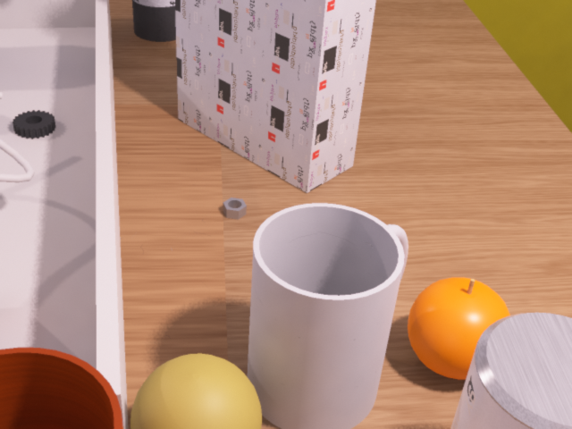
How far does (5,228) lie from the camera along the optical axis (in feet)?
1.79

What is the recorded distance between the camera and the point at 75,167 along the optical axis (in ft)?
2.01

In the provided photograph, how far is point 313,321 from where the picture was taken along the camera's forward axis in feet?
1.20

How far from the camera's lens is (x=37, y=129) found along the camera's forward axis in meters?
0.64

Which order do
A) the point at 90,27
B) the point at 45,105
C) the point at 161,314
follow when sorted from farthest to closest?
the point at 90,27, the point at 45,105, the point at 161,314

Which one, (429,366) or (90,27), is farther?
(90,27)

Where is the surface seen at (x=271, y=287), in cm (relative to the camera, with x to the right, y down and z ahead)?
(-0.7, 3.6, 37.0)

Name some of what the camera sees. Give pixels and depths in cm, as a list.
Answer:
- nut [234, 208]: 57.3 cm
- gear [34, 124]: 64.6 cm

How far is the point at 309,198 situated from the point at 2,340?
0.848ft

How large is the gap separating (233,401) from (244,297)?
15.0 cm

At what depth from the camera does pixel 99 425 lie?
32.0cm

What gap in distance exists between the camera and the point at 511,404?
12.15 inches

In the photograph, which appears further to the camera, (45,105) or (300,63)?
(45,105)

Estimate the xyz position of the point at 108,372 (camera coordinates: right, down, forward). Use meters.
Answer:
(-0.083, 0.074, 0.351)

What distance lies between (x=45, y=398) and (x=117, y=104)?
42.9 cm

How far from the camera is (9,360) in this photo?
310mm

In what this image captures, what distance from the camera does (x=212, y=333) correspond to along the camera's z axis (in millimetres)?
478

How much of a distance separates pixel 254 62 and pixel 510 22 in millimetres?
1020
